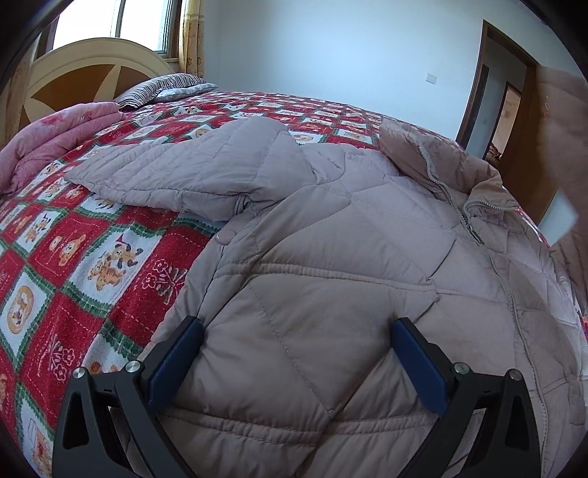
How far off is the striped pillow at (x=147, y=90) from whoever took this picture (cm)?
Answer:
roughly 70.3 cm
Find the distance between the spot at pixel (x=299, y=409) and the camera. Use cm.
Answer:
roughly 7.6 cm
camera to the spot at pixel (x=243, y=227) distance pls
Use cm.
Answer:
roughly 14.4 cm
Estimate the camera's range to the spot at pixel (x=227, y=86). Use cm.
Answer:
roughly 166.2 cm
Please compare the spot at pixel (x=127, y=338) and the spot at pixel (x=249, y=143) and say which is nearer to the camera.
Answer:
the spot at pixel (x=127, y=338)
Give me the range from the camera to the spot at pixel (x=473, y=361). Use cm.
Answer:
roughly 8.1 cm
